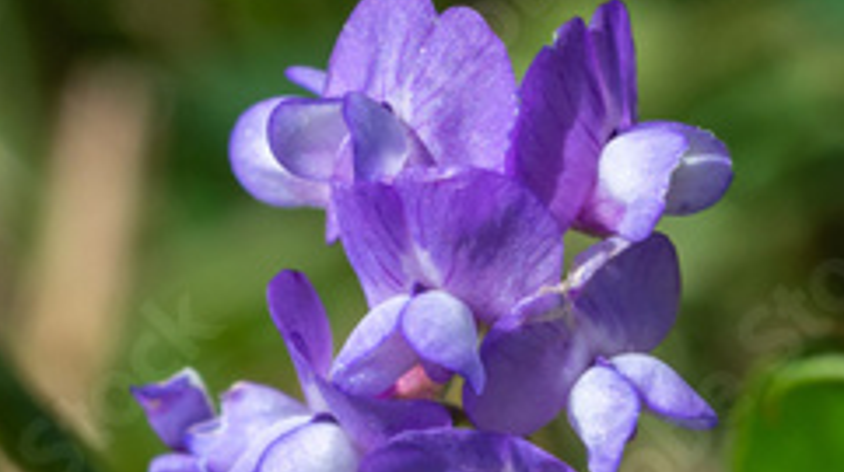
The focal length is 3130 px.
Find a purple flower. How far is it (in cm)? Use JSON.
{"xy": [281, 428], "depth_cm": 16.4}
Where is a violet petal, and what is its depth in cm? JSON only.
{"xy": [450, 239], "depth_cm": 15.8}
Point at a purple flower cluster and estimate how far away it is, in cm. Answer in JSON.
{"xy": [460, 298], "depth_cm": 16.0}
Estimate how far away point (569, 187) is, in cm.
16.4
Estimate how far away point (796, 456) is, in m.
0.215
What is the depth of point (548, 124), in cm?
16.2
